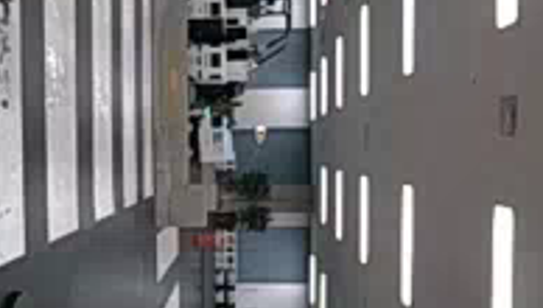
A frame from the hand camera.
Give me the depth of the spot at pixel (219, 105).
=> 375 in
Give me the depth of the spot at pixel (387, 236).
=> 287 in
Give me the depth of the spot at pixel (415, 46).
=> 249 in
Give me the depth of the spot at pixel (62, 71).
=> 127 in
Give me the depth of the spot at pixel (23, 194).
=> 104 in
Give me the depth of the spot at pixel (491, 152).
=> 173 in
